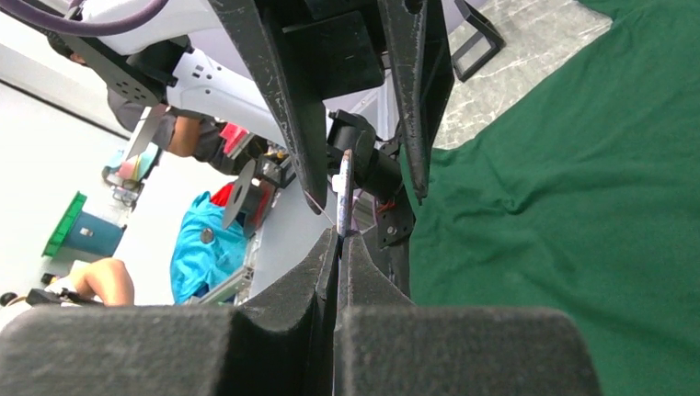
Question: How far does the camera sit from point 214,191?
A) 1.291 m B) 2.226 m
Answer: A

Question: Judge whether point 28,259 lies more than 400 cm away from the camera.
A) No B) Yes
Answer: A

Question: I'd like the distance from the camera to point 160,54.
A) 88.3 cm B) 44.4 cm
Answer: B

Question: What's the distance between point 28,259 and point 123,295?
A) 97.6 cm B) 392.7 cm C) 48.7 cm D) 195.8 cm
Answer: D

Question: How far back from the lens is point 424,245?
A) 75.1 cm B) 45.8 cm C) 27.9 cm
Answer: B

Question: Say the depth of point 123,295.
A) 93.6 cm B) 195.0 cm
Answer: A

